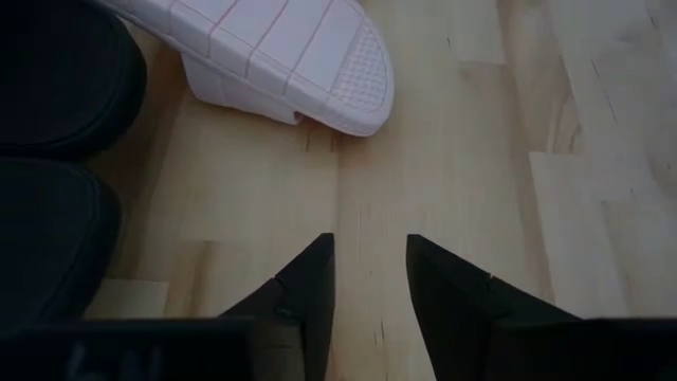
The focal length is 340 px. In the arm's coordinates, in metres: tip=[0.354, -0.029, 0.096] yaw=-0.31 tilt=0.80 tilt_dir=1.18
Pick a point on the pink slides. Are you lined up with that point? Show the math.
Pink slides: pixel (307, 64)
Where the gripper would land if lowered straight down: (345, 302)
Offset right in the image ≈ -0.026 m
Offset up in the image ≈ 0.114 m
Image right, in the arm's axes = (cos(yaw), sin(yaw)) = (cos(-0.31), sin(-0.31)) = (0.952, -0.305)
Image up, in the arm's axes = (-sin(yaw), cos(yaw)) = (0.305, 0.952)
Move = offset right × image right + offset up × image up = -0.026 × (0.952, -0.305) + 0.114 × (0.305, 0.952) = (0.010, 0.116) m
Target = tip + move = (0.354, -0.029) + (0.010, 0.116) = (0.364, 0.087) m
Distance to move = √(0.010² + 0.116²) = 0.116 m
Lined up (within 0.02 m)? 0.116 ≥ 0.02, so no
